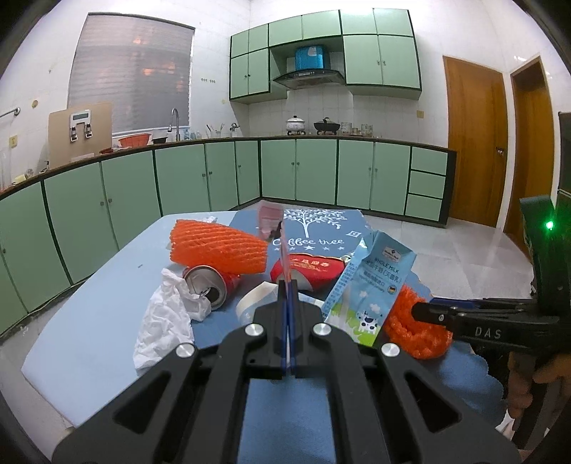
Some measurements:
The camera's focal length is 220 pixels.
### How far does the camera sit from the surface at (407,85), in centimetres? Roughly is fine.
153

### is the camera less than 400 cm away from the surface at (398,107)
yes

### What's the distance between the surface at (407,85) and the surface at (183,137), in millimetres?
2383

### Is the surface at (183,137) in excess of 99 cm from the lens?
yes

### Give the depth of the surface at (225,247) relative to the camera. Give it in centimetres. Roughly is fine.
25

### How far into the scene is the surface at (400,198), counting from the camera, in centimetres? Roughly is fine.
192

